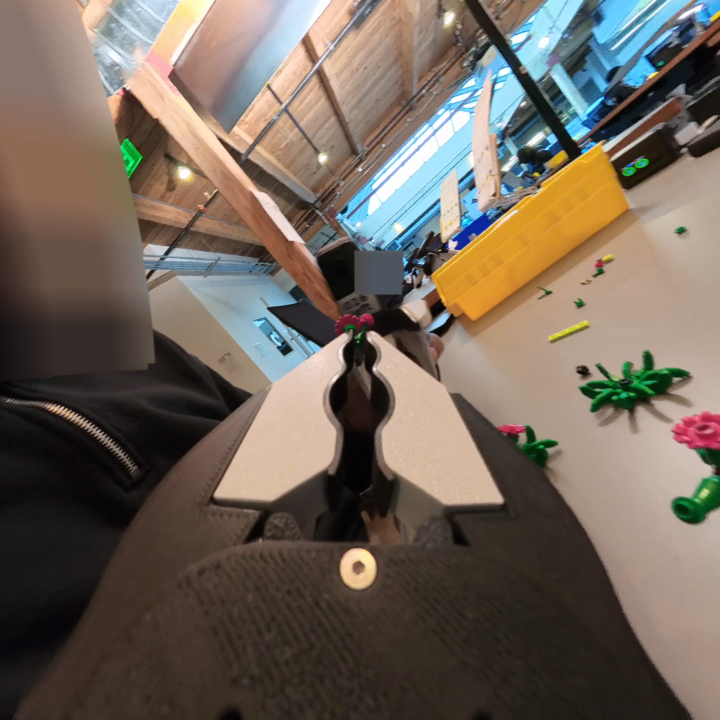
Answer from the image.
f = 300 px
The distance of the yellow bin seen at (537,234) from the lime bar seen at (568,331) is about 271 mm.
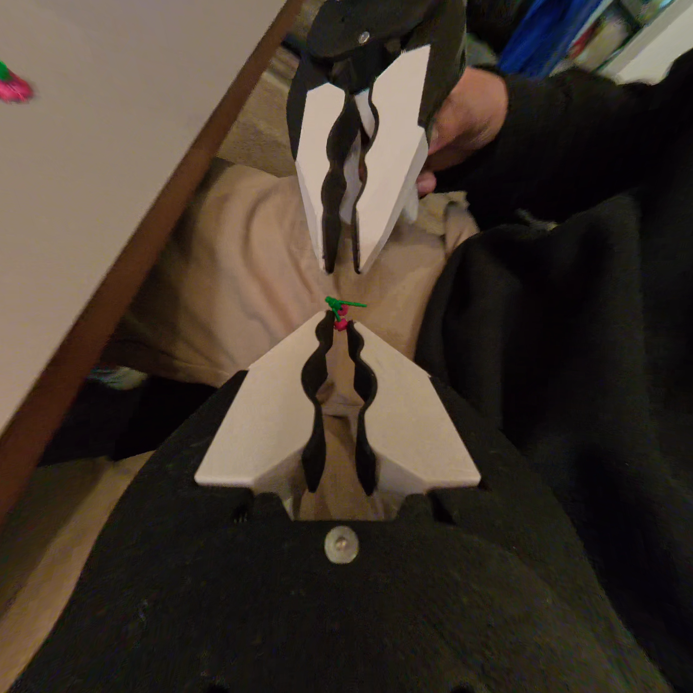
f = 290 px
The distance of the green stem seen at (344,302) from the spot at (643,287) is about 139 mm.
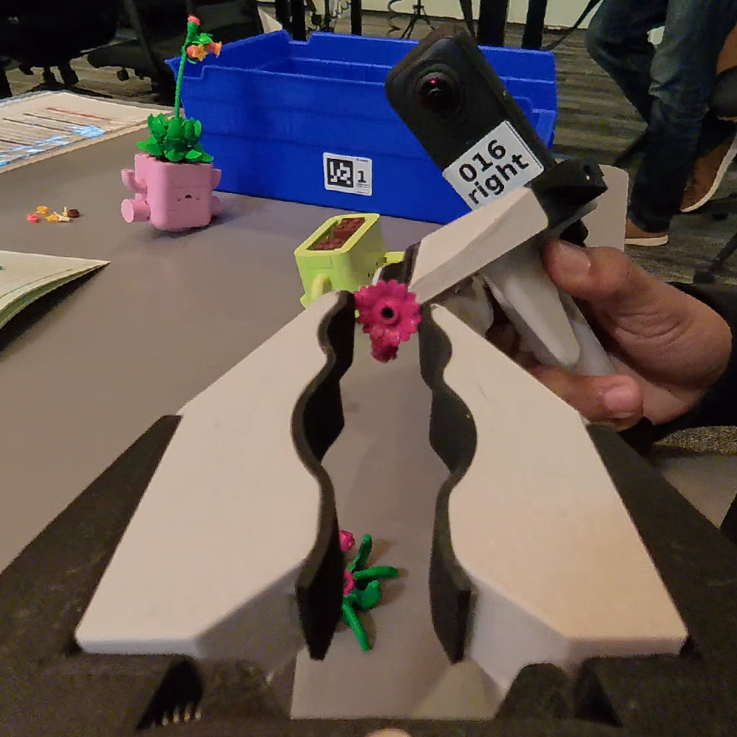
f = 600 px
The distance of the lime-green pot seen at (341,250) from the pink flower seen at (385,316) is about 199 mm.
